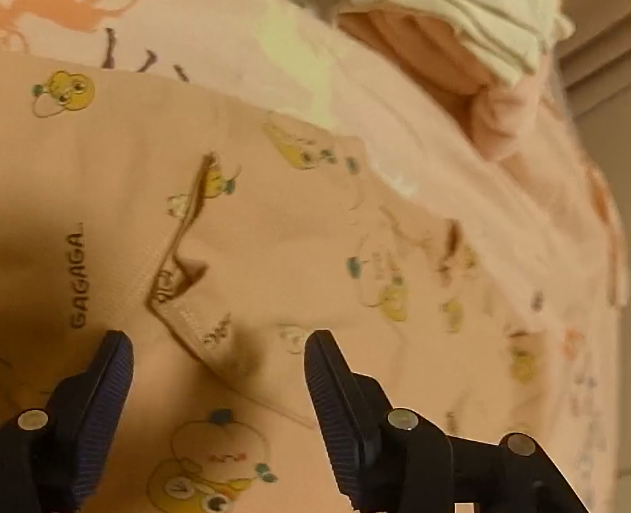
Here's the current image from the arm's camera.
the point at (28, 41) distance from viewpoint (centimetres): 13.3
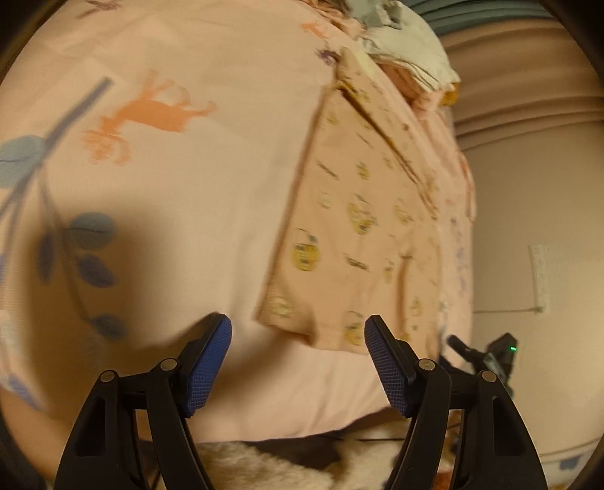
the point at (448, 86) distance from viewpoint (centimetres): 41.9
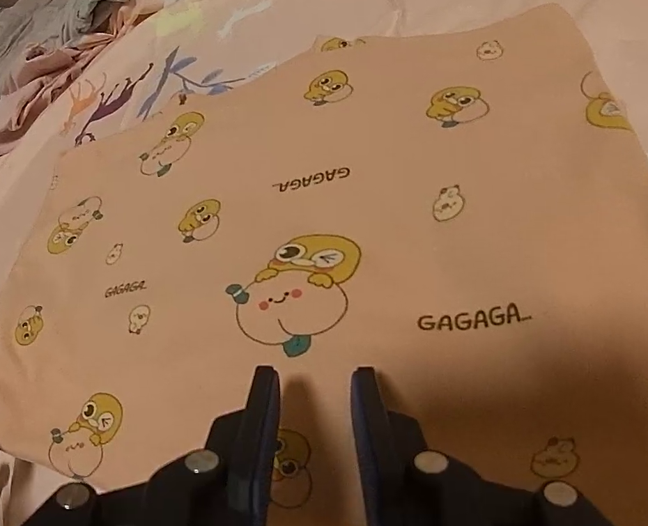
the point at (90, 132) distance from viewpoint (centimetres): 34.9
